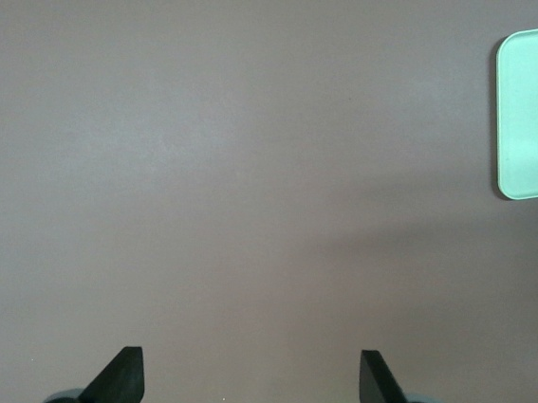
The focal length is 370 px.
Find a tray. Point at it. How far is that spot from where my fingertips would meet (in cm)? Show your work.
Where the fingertips would meet: at (252, 370), depth ≈ 16.4 cm
Tray: at (536, 59), depth ≈ 58.4 cm
Ahead = object depth - fingertip depth = 58.4 - 16.4 = 42.0 cm
Right of the fingertips ≈ 42.8 cm
Down from the fingertips ≈ -33.8 cm
Distance = √(ahead² + right² + down²) = √(42.0² + 42.8² + (-33.8)²) = 68.8 cm
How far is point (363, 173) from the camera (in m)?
0.623
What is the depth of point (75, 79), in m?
0.596
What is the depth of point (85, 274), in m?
0.660
